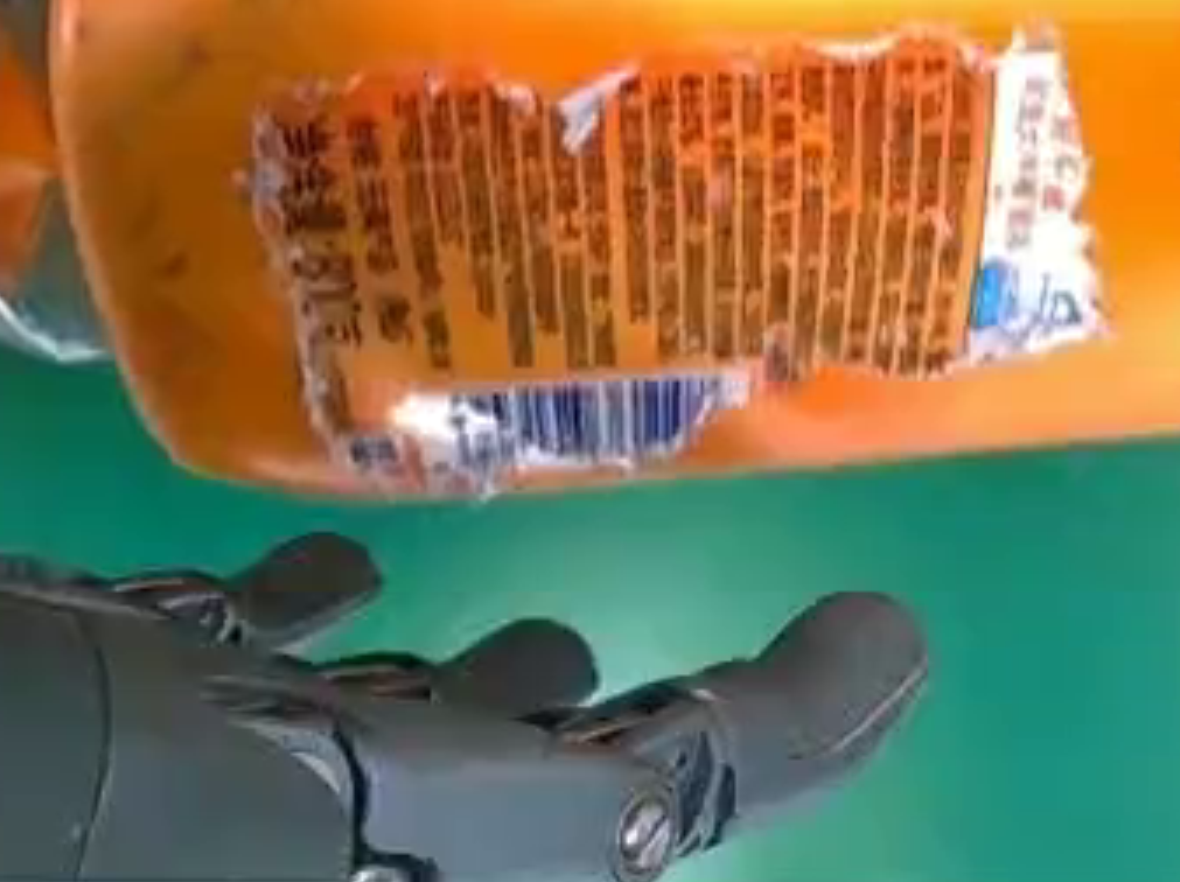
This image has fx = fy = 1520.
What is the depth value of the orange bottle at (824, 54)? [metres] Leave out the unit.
0.127
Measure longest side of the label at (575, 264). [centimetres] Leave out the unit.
7.1
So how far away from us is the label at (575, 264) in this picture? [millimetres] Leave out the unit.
136
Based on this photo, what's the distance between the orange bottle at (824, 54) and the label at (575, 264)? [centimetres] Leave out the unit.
2.9
